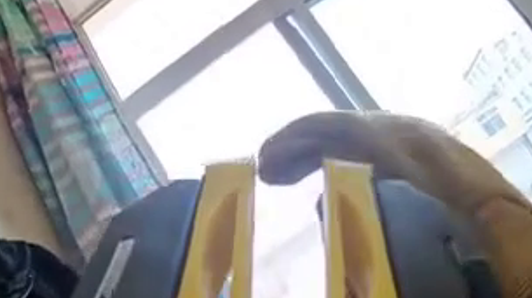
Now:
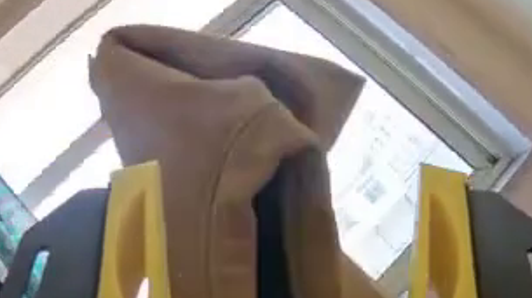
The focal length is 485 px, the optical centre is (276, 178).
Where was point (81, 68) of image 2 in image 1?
out of view
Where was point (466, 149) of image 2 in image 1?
out of view
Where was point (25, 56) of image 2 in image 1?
out of view
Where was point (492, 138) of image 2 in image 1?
out of view
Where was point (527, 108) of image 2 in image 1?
out of view
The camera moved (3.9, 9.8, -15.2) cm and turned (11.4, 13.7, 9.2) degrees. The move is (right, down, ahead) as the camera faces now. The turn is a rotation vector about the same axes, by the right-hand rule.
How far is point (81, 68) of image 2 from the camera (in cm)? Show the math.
In image 1: out of view, so can't triangulate
Depth by eye ≈ 207.2 cm
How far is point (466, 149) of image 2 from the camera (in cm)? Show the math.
In image 1: out of view, so can't triangulate
Depth by eye ≈ 192.0 cm
